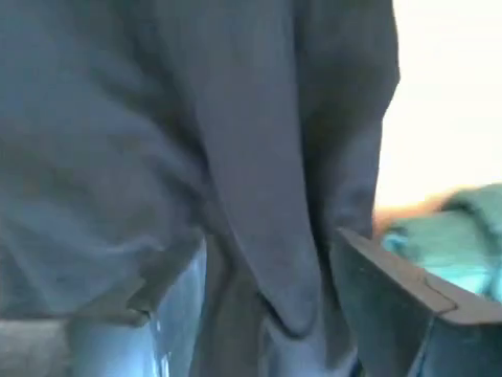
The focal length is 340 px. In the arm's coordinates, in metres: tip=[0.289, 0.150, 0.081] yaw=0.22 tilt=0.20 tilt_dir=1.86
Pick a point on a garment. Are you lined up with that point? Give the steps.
Garment: at (167, 119)
Where the gripper would land: (261, 206)
Error right in the image ~ -0.048 m
Error up in the image ~ 0.043 m
Image right, in the arm's axes = (cos(yaw), sin(yaw)) = (cos(0.22), sin(0.22)) = (0.976, 0.218)
Image up, in the arm's axes = (-sin(yaw), cos(yaw)) = (-0.218, 0.976)
Move = error right * image right + error up * image up = -0.048 * (0.976, 0.218) + 0.043 * (-0.218, 0.976) = (-0.056, 0.032) m
Target = tip + move = (0.289, 0.150) + (-0.056, 0.032) = (0.233, 0.182) m
Distance to move = sqrt((-0.056)**2 + 0.032**2) = 0.064 m
Lined up (within 0.02 m)? 0.064 >= 0.02, so no
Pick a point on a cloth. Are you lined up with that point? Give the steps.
Cloth: at (495, 244)
Where the gripper would land: (261, 206)
Error right in the image ~ 0.111 m
Error up in the image ~ -0.016 m
Image right, in the arm's axes = (cos(yaw), sin(yaw)) = (cos(0.22), sin(0.22)) = (0.976, 0.218)
Image up, in the arm's axes = (-sin(yaw), cos(yaw)) = (-0.218, 0.976)
Move = error right * image right + error up * image up = 0.111 * (0.976, 0.218) + (-0.016) * (-0.218, 0.976) = (0.112, 0.009) m
Target = tip + move = (0.289, 0.150) + (0.112, 0.009) = (0.401, 0.159) m
Distance to move = sqrt(0.112**2 + 0.009**2) = 0.112 m
Lined up (within 0.02 m)? 0.112 >= 0.02, so no
